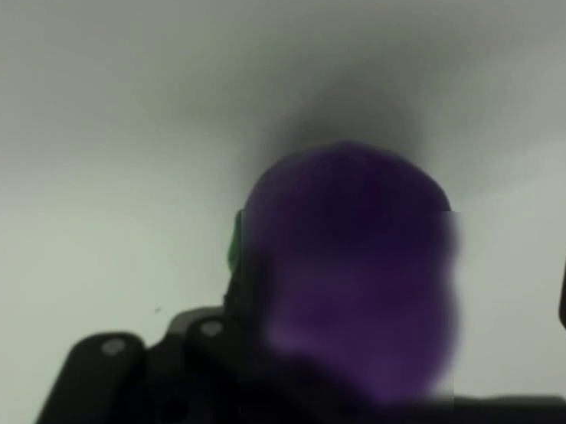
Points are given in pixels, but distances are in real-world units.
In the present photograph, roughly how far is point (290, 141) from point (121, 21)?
0.216 feet

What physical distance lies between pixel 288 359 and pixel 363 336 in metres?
0.053

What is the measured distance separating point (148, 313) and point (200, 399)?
0.113m

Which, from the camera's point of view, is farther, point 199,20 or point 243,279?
point 199,20

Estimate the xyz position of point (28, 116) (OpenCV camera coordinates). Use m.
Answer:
(-0.085, -0.032, 0.191)

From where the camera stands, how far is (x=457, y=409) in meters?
0.095

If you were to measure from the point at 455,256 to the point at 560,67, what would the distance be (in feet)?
0.249

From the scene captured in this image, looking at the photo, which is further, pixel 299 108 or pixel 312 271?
pixel 299 108

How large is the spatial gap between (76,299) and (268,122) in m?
0.103

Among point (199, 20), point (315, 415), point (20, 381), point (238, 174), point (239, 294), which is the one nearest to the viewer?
point (315, 415)

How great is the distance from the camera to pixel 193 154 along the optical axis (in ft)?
0.641

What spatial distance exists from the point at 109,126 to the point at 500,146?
134 millimetres

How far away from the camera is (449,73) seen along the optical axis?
182 mm

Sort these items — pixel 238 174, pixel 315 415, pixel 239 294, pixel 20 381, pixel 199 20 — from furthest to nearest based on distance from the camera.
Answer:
1. pixel 20 381
2. pixel 238 174
3. pixel 199 20
4. pixel 239 294
5. pixel 315 415

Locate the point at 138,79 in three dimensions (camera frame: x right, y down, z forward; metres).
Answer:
(-0.047, -0.044, 0.185)

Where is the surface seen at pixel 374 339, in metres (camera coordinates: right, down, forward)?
(0.024, 0.034, 0.148)

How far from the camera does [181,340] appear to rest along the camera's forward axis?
116 millimetres

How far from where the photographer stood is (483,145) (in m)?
0.193

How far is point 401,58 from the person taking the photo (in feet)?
0.592

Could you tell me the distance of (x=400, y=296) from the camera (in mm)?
149

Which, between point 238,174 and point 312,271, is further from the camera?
point 238,174

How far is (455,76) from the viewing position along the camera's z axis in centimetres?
18.3

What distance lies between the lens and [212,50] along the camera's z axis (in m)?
0.180
